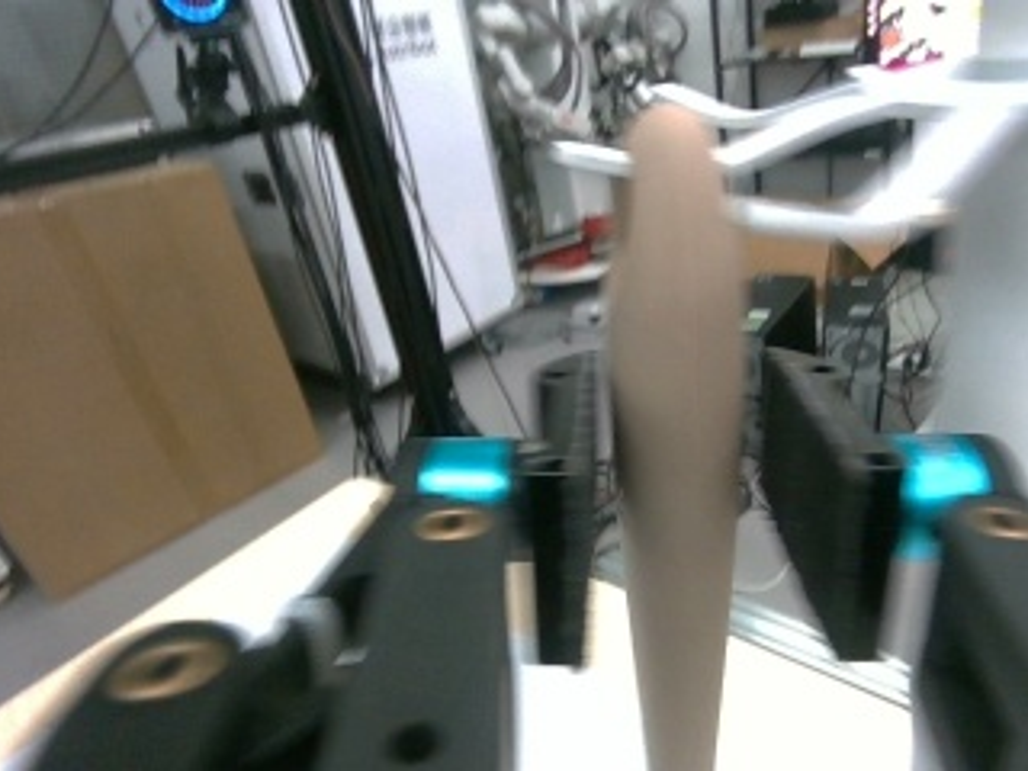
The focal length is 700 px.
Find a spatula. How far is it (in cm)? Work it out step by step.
Position in the image: (676, 448)
Opposite edges: (618, 438), (740, 438)
Size in the image = 740 - 618 = 122 px
Physical size: about 1.7 cm
Distance from the camera = focal length * physical size / size in the image = 700 * 1.7 / 122 = 9.8 cm
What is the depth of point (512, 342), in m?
2.726
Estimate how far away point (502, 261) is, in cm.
270.7
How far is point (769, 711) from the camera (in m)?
0.469
